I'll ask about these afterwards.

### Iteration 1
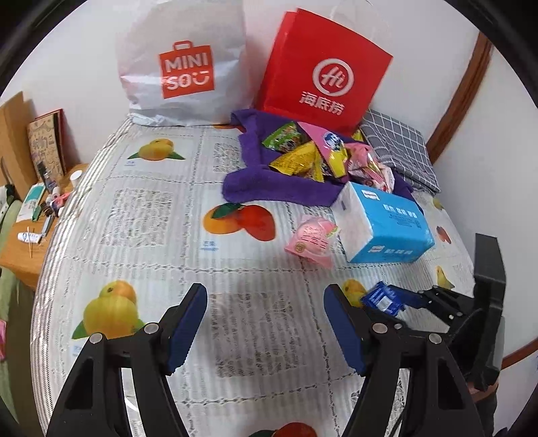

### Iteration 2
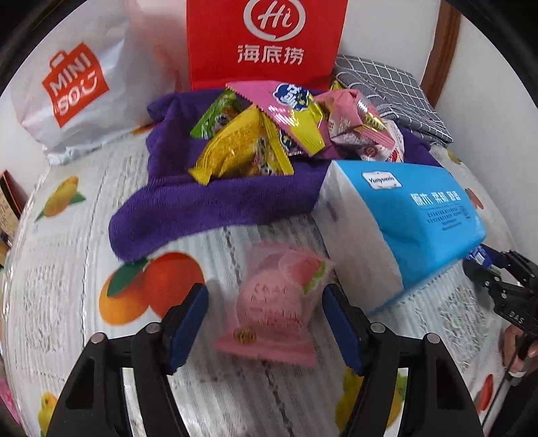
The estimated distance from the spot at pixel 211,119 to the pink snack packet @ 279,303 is 7.2 in.
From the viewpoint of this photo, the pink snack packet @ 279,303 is 4.0 in away.
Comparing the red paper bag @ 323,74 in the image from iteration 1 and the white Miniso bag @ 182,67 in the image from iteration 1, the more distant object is the red paper bag.
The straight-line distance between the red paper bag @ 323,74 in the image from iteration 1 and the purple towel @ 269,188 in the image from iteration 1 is 10.8 in.
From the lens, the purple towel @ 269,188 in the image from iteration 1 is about 9.8 in away.
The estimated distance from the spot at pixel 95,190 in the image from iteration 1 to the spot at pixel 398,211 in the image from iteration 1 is 15.9 in.
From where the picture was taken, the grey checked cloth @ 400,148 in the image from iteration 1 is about 18.2 in away.
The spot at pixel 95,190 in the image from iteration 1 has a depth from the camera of 7.7 in.
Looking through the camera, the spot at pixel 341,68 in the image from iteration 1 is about 11.1 in away.
